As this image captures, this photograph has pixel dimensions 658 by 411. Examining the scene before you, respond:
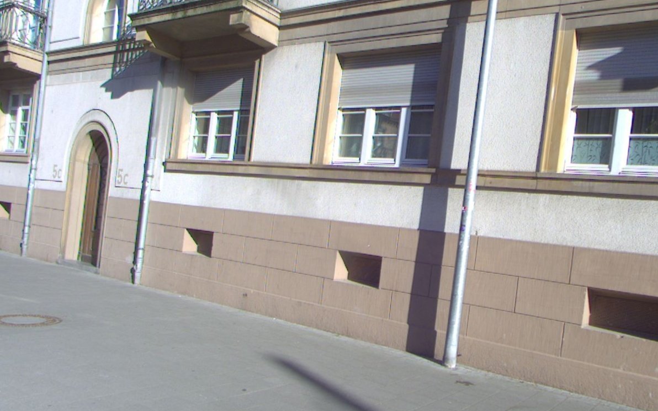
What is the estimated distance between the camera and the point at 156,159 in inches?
439

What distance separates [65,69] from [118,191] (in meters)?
3.75

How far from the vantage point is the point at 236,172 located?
9.62 m

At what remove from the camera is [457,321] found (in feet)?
20.7

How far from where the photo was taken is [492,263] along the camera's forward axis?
643cm

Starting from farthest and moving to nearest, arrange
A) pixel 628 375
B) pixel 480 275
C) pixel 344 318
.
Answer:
pixel 344 318 > pixel 480 275 > pixel 628 375

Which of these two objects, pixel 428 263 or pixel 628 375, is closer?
pixel 628 375

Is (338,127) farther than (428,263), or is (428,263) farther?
(338,127)

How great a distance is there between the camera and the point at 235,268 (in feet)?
30.9

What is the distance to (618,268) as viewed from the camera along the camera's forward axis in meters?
5.46

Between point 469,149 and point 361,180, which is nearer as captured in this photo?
point 469,149

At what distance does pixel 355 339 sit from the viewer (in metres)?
7.53

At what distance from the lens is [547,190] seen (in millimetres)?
6055

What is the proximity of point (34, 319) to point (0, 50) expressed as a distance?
9.34 m

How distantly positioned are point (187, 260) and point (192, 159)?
1871 millimetres

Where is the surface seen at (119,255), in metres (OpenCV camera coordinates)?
(-4.17, 0.99, 11.70)

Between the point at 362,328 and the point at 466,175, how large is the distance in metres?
2.50

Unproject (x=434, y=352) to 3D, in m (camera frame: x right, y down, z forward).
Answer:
(1.35, 1.81, 6.76)

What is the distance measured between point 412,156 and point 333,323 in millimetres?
2588

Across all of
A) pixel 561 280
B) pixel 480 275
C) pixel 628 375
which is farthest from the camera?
pixel 480 275

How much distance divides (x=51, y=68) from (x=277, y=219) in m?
8.52

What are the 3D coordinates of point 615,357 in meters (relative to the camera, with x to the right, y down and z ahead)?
(3.05, 1.56, 5.36)

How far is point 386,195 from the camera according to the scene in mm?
7607
